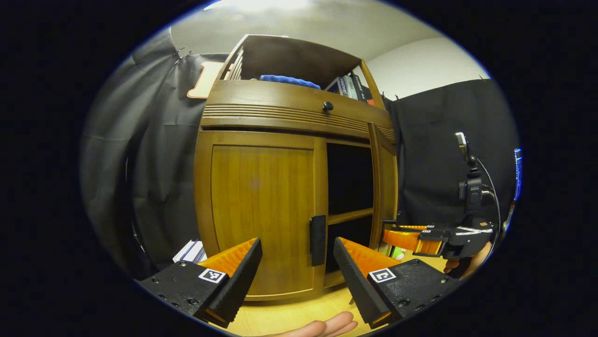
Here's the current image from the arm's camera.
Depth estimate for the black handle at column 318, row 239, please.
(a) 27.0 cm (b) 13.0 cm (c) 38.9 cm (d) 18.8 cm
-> (a)
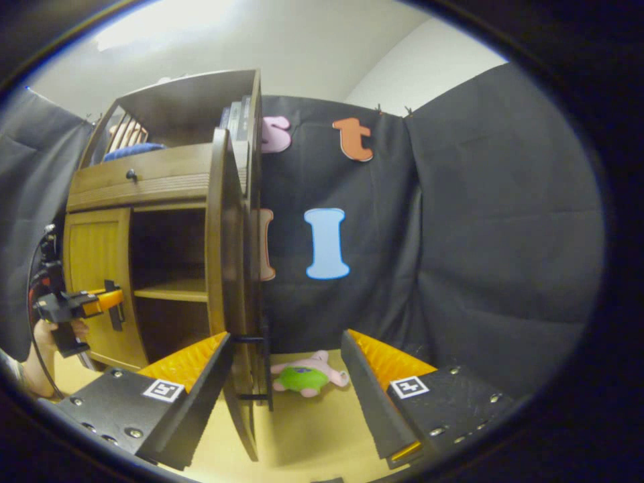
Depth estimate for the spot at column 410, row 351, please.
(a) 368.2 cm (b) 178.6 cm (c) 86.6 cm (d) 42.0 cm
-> (c)
